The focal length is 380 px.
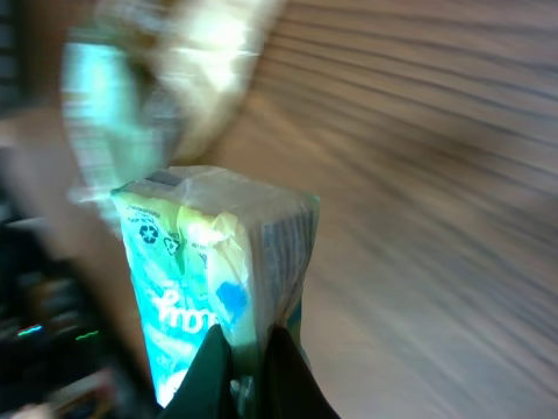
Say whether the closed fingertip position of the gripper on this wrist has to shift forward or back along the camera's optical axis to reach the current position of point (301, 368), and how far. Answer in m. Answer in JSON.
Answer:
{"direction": "back", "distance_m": 0.024}

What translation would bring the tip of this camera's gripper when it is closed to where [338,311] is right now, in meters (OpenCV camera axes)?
(0.037, 0.021, 0.113)

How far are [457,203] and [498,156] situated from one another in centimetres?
2.3

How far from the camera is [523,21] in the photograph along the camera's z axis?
125mm

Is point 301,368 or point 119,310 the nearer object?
point 301,368

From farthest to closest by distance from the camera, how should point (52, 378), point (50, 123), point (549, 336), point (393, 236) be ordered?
point (50, 123) > point (52, 378) > point (393, 236) > point (549, 336)

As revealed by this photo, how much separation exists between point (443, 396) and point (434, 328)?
0.033 metres

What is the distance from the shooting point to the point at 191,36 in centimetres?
20.5

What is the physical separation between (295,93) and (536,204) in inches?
4.63

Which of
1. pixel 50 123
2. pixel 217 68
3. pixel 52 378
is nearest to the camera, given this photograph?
pixel 217 68

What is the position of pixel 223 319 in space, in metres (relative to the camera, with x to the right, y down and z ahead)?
(-0.012, 0.024, 0.083)

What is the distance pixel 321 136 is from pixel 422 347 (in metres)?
0.111

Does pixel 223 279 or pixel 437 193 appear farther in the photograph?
pixel 437 193

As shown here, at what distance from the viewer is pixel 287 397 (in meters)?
0.062

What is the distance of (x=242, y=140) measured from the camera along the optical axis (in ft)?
0.769

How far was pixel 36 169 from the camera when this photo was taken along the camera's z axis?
0.633 metres

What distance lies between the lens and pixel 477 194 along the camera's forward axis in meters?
0.147

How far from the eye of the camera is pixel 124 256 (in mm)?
418

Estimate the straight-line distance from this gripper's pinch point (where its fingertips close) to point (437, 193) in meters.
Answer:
0.102

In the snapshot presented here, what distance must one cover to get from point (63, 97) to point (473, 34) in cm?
47.2

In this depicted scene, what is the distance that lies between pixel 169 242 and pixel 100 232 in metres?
0.412

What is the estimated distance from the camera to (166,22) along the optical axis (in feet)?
0.694

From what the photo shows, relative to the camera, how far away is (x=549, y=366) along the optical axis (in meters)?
0.142

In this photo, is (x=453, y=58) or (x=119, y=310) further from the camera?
(x=119, y=310)

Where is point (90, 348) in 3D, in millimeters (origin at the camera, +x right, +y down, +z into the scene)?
(-240, 176, 465)

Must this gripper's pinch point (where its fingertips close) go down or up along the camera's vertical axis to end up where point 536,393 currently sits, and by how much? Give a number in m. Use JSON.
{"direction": "down", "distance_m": 0.036}

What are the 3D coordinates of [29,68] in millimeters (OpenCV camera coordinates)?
(-326, -185, 473)
